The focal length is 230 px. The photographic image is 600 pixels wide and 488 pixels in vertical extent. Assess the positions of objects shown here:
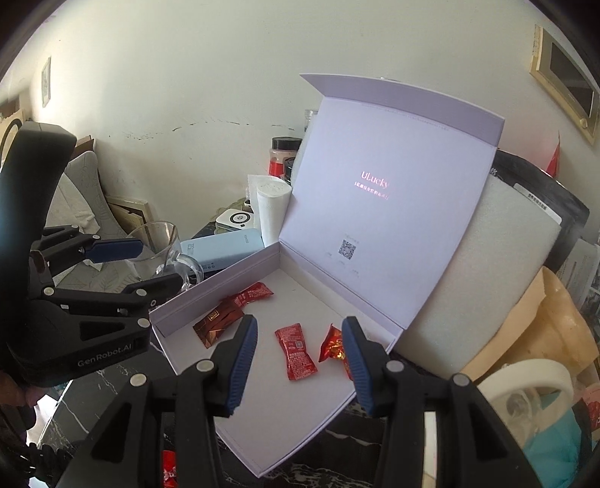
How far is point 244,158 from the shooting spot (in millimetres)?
511

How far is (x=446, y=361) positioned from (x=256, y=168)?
520 mm

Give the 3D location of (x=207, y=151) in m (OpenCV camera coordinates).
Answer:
(-0.236, -0.239, 0.532)

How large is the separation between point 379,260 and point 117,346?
248 mm

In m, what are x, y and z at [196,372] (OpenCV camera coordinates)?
(-0.037, 0.045, 0.067)

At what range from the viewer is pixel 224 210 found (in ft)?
1.703

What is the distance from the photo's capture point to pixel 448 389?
0.059 m

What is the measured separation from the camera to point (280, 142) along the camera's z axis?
0.406 m

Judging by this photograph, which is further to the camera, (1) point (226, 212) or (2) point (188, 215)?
(2) point (188, 215)

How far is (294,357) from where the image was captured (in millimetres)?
253

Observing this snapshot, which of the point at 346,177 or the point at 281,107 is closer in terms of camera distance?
the point at 346,177

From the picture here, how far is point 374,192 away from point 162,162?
65.0 centimetres

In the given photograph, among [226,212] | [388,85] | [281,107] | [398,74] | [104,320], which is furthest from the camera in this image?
[226,212]

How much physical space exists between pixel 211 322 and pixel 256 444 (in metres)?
0.164

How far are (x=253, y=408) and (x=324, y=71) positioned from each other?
53.1 centimetres

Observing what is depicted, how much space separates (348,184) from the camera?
0.263m

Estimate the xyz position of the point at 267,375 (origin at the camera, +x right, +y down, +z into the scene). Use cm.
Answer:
(-3.8, 15.3, 24.0)

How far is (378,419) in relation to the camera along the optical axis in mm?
199

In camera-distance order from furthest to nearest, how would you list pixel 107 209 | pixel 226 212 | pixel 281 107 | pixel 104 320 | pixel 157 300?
pixel 107 209
pixel 226 212
pixel 281 107
pixel 157 300
pixel 104 320

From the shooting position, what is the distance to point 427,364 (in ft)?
0.801

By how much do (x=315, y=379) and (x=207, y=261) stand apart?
0.242m

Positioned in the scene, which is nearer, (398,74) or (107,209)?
(398,74)

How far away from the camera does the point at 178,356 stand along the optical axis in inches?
9.58
